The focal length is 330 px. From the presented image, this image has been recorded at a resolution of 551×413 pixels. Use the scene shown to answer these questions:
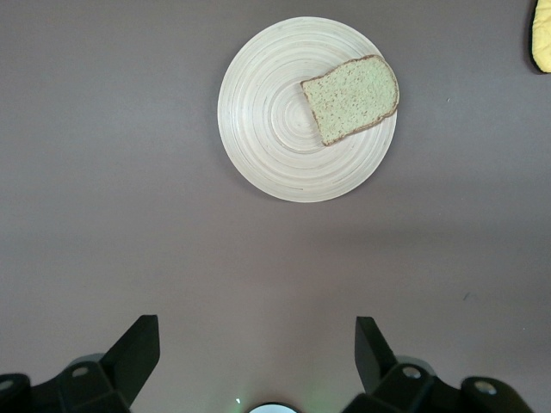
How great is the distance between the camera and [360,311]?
665mm

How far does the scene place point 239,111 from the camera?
0.577 m

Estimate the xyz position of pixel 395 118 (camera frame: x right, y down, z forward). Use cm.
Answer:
(19.6, -15.4, 55.5)

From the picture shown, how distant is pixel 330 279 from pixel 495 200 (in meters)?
0.341

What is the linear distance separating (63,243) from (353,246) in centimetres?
57.1

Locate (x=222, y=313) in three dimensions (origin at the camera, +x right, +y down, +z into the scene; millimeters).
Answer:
(-113, 210, 675)

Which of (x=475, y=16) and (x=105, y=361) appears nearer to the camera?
(x=105, y=361)

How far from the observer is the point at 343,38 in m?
0.540

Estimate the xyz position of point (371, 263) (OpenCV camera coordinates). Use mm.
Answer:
(181, 104, 646)

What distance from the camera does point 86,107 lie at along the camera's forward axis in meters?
0.605

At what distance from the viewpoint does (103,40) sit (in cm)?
58.2

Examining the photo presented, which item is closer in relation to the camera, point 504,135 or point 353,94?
point 353,94

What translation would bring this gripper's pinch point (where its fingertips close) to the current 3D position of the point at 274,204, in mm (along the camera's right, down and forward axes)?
(3, -73, 468)

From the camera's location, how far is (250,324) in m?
0.678

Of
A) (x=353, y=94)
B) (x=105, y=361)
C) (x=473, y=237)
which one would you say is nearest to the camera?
(x=105, y=361)

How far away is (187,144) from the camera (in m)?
0.614

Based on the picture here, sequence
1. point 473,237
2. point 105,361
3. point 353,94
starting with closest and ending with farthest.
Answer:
point 105,361
point 353,94
point 473,237

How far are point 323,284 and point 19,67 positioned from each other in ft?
2.254

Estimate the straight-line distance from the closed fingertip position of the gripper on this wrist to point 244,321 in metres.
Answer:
0.541

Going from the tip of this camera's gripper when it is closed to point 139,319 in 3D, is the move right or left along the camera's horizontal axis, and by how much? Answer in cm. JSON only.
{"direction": "left", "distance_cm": 5.2}

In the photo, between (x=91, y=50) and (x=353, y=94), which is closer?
(x=353, y=94)

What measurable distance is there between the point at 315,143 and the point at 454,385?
22.88 inches

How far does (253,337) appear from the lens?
68.3cm

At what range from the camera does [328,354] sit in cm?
68.6

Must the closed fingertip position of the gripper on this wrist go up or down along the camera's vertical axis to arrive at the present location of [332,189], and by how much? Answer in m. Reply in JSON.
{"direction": "up", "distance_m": 0.099}

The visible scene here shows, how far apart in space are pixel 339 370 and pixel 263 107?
0.548m

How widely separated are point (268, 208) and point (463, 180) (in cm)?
36.5
